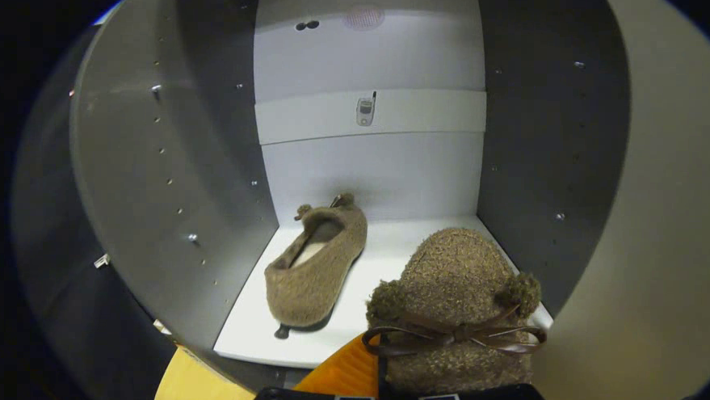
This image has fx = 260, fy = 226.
Q: The white shelf near (254, 330): more than 10 cm from the lens or not?
A: Yes.
Q: The spot at pixel (233, 204) and the open shoe cabinet near (367, 161): distance?
A: 20.5 cm.
Q: distance from the dark side walls near (553, 128) to the white shelf near (254, 330)?
A: 37.5 cm.
Q: Is the open shoe cabinet near (367, 161) less than 60 cm out from the lens?
A: Yes.
Q: How much distance separates the camera from the dark side walls near (553, 128)?
A: 18.1 cm.
